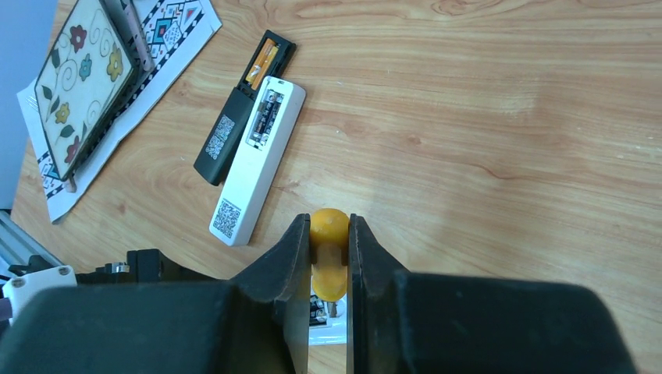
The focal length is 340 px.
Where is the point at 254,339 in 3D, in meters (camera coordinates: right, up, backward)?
(-0.011, -0.023, -0.050)

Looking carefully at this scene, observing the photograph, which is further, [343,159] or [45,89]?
[45,89]

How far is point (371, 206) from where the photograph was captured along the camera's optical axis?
0.247 m

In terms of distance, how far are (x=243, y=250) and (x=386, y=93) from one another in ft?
0.609

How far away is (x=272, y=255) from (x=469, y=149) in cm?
16.7

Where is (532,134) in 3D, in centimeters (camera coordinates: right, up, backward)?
(12.3, 3.1, -19.9)

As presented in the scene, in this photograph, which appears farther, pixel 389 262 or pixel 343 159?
pixel 343 159

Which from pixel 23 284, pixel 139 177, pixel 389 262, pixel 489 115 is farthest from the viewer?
pixel 139 177

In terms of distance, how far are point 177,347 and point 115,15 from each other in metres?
0.566

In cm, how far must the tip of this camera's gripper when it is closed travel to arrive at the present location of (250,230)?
16.2

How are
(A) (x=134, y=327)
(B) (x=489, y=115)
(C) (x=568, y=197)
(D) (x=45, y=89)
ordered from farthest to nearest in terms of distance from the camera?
(D) (x=45, y=89), (B) (x=489, y=115), (C) (x=568, y=197), (A) (x=134, y=327)

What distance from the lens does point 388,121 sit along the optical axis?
0.811ft

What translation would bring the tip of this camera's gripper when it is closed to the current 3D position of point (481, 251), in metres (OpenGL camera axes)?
(0.102, -0.023, -0.058)

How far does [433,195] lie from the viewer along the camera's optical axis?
225 mm

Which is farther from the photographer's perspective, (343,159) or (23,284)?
(343,159)

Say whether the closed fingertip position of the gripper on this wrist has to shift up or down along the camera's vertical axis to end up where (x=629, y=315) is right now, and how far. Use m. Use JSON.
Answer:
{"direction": "down", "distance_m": 0.049}

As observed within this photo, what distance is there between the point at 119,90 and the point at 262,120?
23.9cm

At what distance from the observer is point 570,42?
0.637 ft

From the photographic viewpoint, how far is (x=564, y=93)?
0.634 ft

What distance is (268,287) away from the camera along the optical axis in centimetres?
7.3

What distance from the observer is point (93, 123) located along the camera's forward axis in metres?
0.440

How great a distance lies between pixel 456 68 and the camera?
0.741 feet

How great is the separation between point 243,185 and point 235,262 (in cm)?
7.6

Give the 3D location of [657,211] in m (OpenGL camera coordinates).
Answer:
(0.167, -0.013, -0.168)

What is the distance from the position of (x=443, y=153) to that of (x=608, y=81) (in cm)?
9.5

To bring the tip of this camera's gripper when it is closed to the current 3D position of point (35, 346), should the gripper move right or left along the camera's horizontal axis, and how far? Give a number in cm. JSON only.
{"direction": "left", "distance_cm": 2.1}

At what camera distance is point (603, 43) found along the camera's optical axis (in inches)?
7.32
